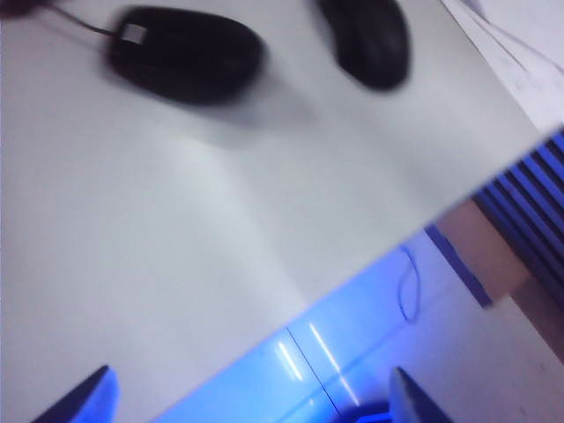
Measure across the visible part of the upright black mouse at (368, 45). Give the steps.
True span ≈ 6.1 cm
Edge pixels: (334, 45), (410, 45)
Span in pixels = 410 - 334 = 76 px
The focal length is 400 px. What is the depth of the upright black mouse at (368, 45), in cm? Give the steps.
Distance = focal length * true span / span in pixels = 400 * 6.1 / 76 = 32.1 cm
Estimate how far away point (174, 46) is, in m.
0.268
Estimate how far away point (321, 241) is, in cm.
27.5
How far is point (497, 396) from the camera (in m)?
1.034
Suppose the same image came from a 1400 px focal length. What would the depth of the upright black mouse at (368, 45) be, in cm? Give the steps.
Distance = focal length * true span / span in pixels = 1400 * 6.1 / 76 = 112.4 cm
